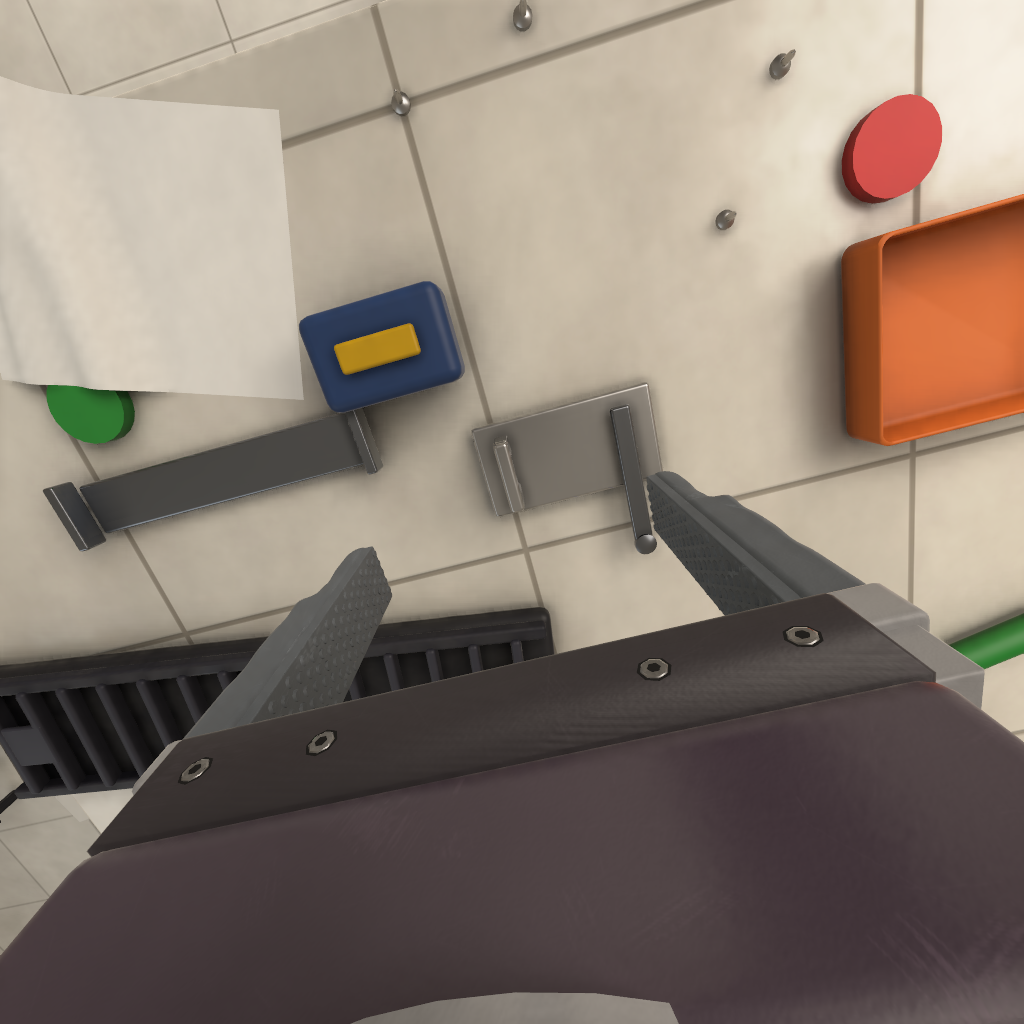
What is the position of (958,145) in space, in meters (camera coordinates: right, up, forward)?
(0.275, 0.225, 0.283)

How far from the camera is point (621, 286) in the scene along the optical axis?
1.009 ft

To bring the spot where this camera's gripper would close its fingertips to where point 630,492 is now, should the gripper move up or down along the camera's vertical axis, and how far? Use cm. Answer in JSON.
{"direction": "up", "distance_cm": 2.5}

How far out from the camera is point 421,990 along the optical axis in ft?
0.123

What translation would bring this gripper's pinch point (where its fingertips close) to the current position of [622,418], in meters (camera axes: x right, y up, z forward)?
(0.075, 0.075, 0.131)

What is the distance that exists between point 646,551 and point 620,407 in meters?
0.109

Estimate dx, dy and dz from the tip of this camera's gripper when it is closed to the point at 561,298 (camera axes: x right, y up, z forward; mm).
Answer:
(33, 154, 124)

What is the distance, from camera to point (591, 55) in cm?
26.8

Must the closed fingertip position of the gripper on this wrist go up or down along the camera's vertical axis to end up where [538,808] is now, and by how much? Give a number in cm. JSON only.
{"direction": "down", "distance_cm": 2.1}

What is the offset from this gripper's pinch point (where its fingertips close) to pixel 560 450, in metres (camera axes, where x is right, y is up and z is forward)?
(0.034, 0.055, 0.149)

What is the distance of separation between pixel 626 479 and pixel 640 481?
0.41 inches

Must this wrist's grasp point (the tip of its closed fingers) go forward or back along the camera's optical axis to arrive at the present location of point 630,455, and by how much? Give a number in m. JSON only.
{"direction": "forward", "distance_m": 0.140}

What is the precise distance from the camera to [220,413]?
13.13 inches

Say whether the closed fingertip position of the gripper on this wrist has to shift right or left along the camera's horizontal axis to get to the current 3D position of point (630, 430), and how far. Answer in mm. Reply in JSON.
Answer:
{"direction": "right", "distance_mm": 82}

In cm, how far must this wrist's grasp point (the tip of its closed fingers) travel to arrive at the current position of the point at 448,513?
18.1

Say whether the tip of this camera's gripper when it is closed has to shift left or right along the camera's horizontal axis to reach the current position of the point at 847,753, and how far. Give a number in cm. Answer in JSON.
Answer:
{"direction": "right", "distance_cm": 3.3}

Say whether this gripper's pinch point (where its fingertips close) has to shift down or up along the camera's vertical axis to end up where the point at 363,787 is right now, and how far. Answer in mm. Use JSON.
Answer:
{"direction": "down", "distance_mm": 25}

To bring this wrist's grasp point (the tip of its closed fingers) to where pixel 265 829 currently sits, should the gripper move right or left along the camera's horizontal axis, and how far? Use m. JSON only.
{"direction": "left", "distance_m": 0.031}

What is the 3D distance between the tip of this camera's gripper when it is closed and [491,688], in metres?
0.116
